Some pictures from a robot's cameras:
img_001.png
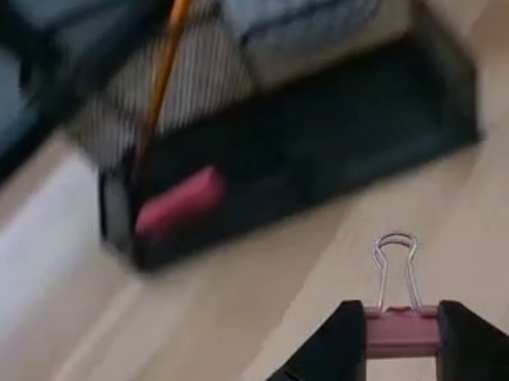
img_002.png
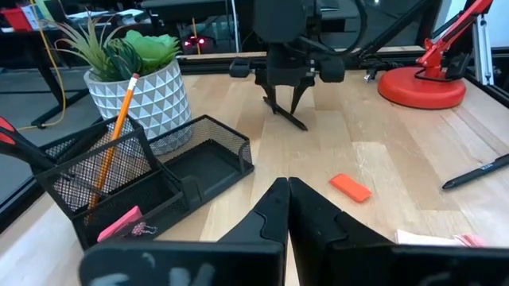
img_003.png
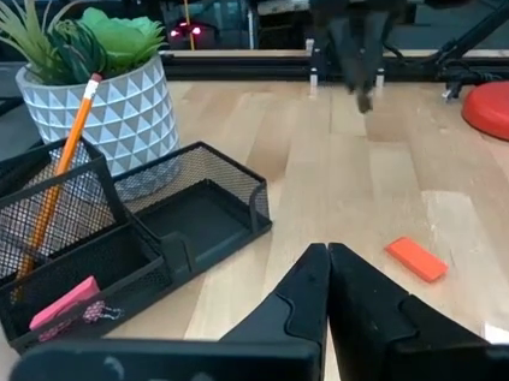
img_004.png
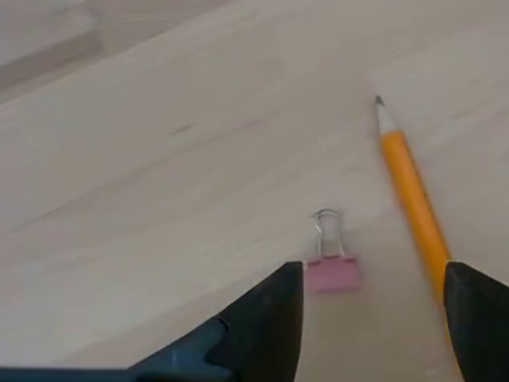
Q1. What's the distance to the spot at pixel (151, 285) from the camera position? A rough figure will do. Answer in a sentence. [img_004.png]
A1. It's about 6 in away.

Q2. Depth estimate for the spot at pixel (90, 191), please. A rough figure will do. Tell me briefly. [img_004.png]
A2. Around 6 in.

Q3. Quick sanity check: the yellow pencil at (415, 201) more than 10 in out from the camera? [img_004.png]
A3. no

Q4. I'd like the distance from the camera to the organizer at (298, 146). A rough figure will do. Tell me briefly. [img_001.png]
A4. Approximately 13 in.

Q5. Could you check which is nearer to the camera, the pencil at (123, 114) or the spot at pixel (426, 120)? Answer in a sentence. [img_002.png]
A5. The pencil at (123, 114) is nearer.

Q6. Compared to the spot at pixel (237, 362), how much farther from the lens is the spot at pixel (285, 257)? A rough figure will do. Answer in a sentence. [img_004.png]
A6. The gap is 3 in.

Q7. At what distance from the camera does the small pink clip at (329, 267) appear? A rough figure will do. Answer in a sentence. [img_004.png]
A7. The camera is 5 in from the small pink clip at (329, 267).

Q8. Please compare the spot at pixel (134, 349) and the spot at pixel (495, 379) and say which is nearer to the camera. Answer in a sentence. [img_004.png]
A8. The spot at pixel (495, 379) sits closer.

